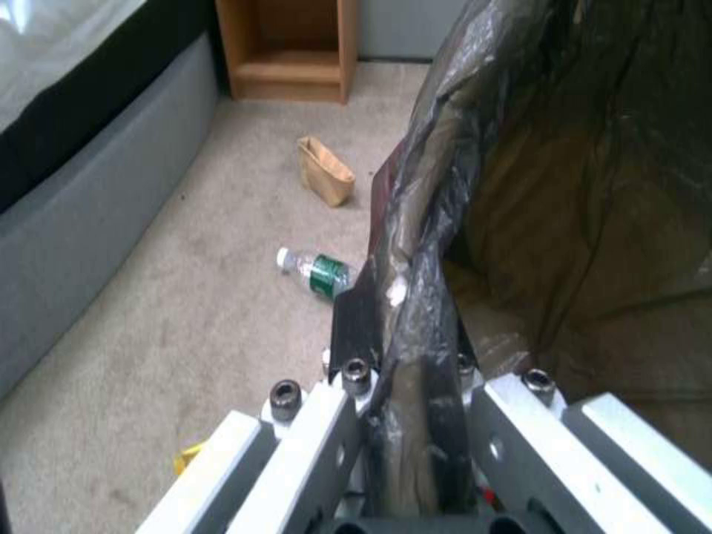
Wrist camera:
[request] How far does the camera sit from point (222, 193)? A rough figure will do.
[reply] 91 centimeters.
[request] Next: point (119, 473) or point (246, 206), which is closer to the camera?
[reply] Point (119, 473).
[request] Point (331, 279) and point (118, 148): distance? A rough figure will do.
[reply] 48 centimeters.
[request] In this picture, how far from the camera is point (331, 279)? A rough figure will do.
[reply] 67 centimeters.
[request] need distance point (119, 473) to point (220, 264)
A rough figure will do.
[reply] 34 centimeters.
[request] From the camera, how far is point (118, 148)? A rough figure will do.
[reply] 73 centimeters.
